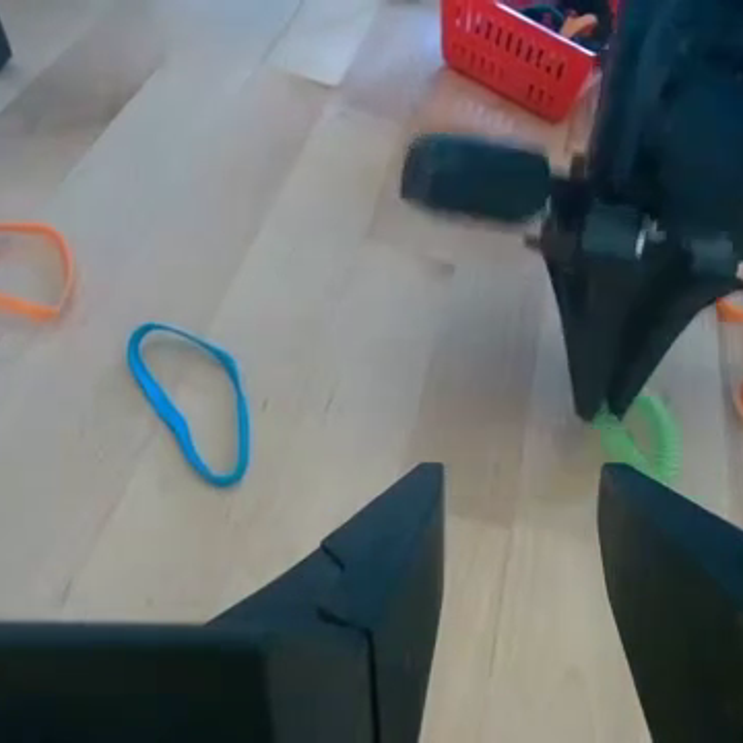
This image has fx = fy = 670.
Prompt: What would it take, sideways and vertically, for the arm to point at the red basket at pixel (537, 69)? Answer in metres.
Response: 0.035 to the right / 0.092 up

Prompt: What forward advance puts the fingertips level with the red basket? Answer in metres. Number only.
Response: 0.332

